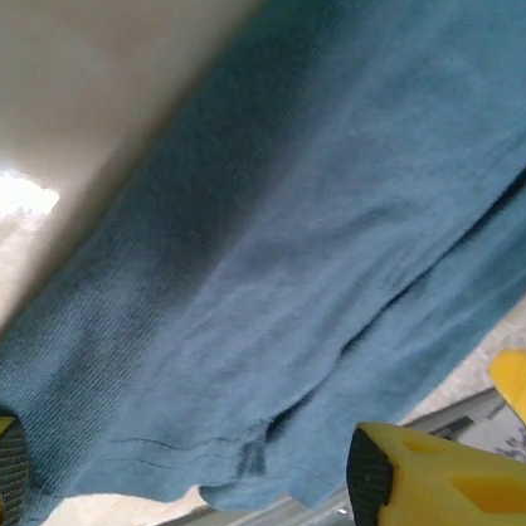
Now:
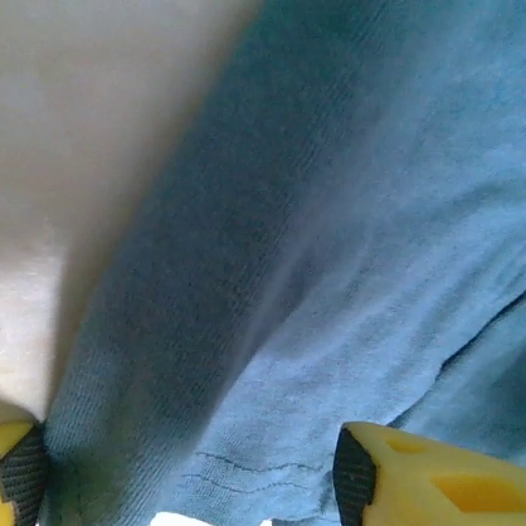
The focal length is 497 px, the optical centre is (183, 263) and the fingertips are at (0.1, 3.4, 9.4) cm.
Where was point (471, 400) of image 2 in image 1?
[365, 374]
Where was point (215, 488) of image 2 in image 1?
[152, 468]
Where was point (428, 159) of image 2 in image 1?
[330, 194]
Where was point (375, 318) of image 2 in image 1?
[286, 317]
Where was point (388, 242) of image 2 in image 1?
[299, 259]
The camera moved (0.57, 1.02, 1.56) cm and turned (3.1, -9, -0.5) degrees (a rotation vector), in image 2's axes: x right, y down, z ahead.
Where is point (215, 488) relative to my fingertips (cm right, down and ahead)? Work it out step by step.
Same point in image 1: (152, 468)
Lens distortion: small, but the point shifts too little to triangulate reliably
Depth ≈ 12.4 cm
Right of the camera = (x - centre x) × depth / focal length = (215 - 183) × 12.4 / 497 = 0.8 cm
Down from the camera = (y - centre y) × depth / focal length = (488 - 263) × 12.4 / 497 = 5.6 cm
Offset = (right, down, depth) - fingertips = (0.8, 5.6, 12.4) - (0.1, 3.4, 9.4) = (0.7, 2.2, 3.0) cm
Is that point where the fingertips would close? no
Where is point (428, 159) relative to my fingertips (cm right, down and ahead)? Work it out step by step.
Same point in image 1: (330, 194)
Lens distortion: small
With the camera's turn undone = (330, 194) rotated by (-3.1, 9, 0.5) degrees = (419, 220)
Shift in y = 220 - 159 = 61 px
Pixels from centre = 220 - 263 = -43 px
Depth = (focal length × move down - pixels from centre × move ahead) / shift = (497 × 1.02 - (-43) × 1.56) / 61 = (506.94 - (-67.08)) / 61 = 574.02 / 61 = 9.4 cm
Right of the camera = (x - centre x) × depth / focal length = (428 - 183) × 9.4 / 497 = 4.6 cm
Down from the camera = (y - centre y) × depth / focal length = (159 - 263) × 9.4 / 497 = -2.0 cm
Offset = (right, down, depth) - fingertips = (4.6, -2.0, 9.4) - (0.1, 3.4, 9.4) = (4.5, -5.4, 0.0) cm
Is that point where the fingertips would close? no
